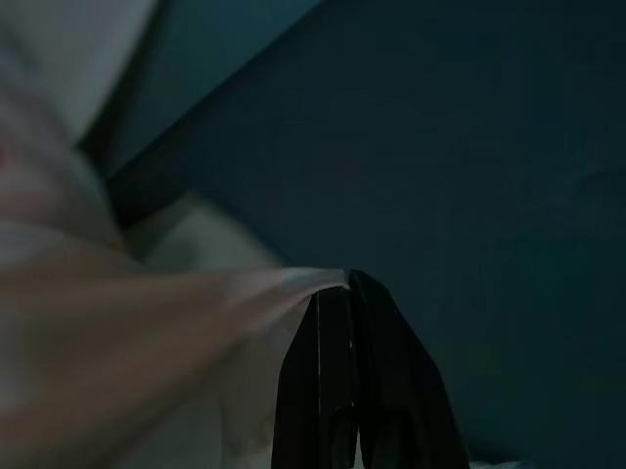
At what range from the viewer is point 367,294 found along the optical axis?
85 mm

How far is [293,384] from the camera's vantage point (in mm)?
70

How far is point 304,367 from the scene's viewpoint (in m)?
0.072

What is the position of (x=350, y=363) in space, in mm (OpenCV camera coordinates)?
(7, 24, 72)

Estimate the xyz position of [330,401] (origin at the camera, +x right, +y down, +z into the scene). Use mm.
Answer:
(3, 29, 67)

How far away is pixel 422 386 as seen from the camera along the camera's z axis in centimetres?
6.7

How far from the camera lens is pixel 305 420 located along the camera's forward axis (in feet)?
0.212

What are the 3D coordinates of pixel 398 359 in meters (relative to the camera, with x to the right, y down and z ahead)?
(0.015, 0.023, 0.070)

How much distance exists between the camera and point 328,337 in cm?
7.8

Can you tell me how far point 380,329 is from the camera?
0.247 ft

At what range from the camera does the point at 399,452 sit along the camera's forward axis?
0.064 metres

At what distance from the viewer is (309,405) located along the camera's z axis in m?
0.066
